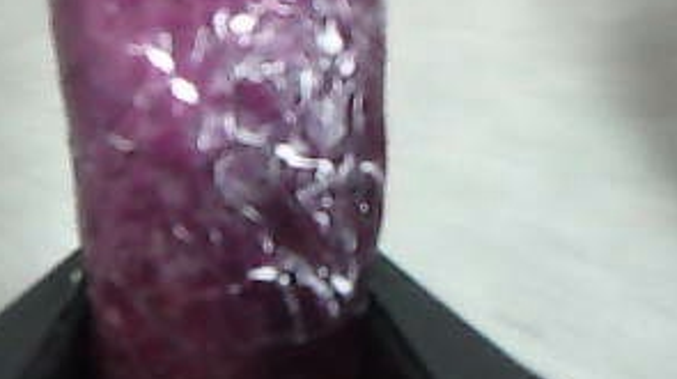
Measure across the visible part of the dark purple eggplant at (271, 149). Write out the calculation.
True size: about 3.0 cm
Opposite edges: (72, 157), (384, 145)
Size in the image = sqrt((384 - 72)^2 + (157 - 145)^2) = 312 px
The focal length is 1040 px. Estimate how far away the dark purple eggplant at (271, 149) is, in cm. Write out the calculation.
Depth = focal length * true size / size in the image = 1040 * 3.0 / 312 = 10.0 cm
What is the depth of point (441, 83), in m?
0.29
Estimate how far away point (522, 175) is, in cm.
29.0
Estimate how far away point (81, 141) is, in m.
0.10
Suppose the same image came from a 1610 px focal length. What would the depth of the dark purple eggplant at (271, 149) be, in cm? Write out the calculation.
Depth = focal length * true size / size in the image = 1610 * 3.0 / 312 = 15.5 cm
